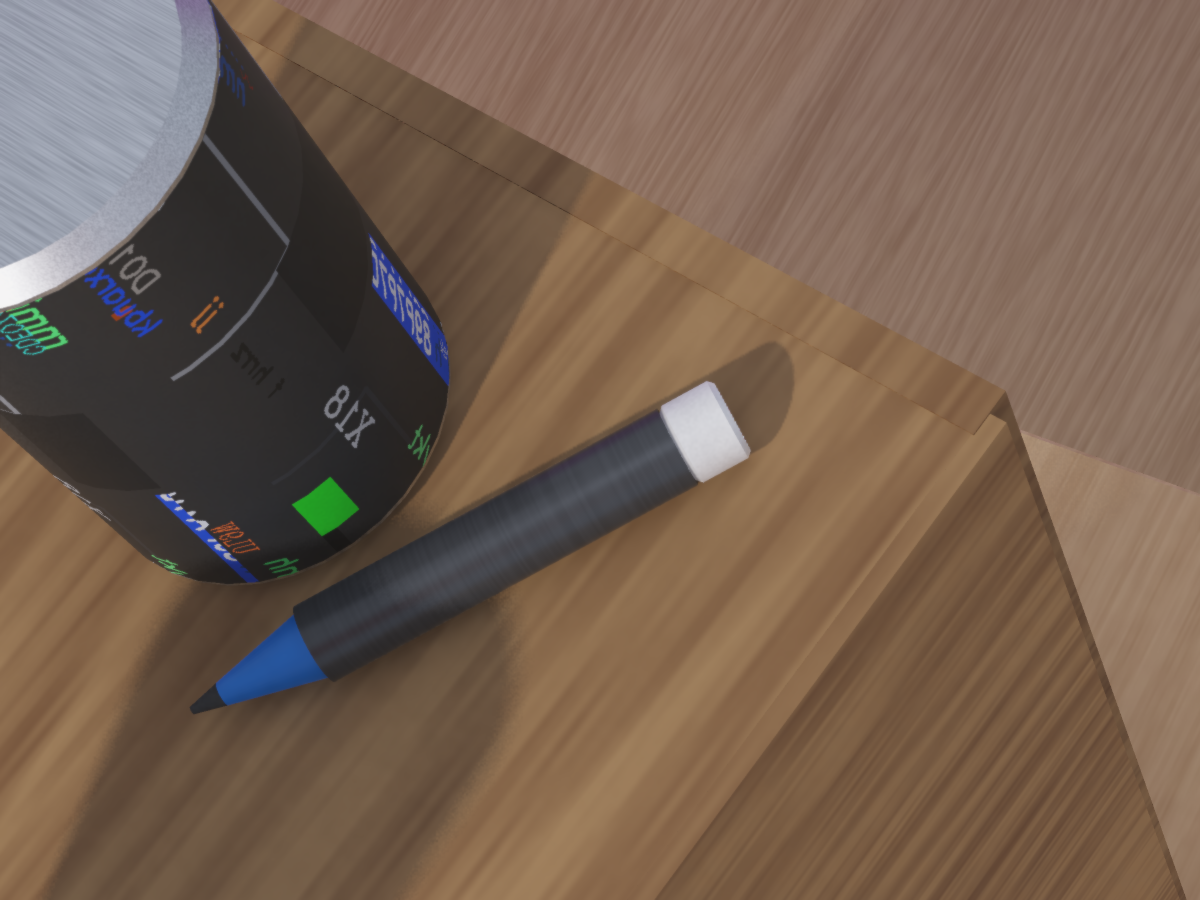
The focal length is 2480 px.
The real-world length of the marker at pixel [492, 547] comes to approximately 11.1 centimeters.
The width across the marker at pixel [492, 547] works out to 1.5 centimeters.
